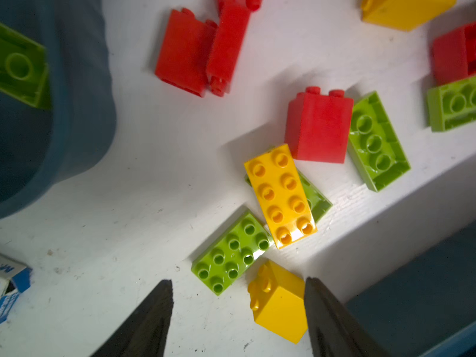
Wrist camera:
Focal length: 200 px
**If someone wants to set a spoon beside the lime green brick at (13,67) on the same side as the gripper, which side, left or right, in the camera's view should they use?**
right

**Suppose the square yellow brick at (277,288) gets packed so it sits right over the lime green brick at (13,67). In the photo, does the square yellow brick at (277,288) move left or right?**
left

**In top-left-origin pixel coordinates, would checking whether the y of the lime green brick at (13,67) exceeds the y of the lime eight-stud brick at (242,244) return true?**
no

